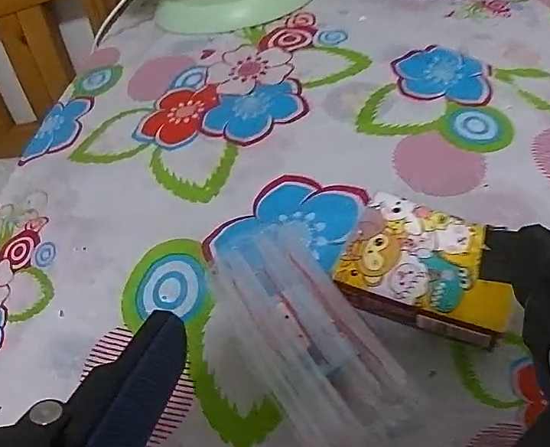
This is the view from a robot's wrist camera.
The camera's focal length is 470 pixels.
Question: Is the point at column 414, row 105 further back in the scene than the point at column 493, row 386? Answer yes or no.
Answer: Yes

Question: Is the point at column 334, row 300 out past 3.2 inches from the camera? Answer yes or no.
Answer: Yes

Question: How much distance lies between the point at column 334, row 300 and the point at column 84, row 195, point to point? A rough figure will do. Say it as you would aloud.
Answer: Seven inches

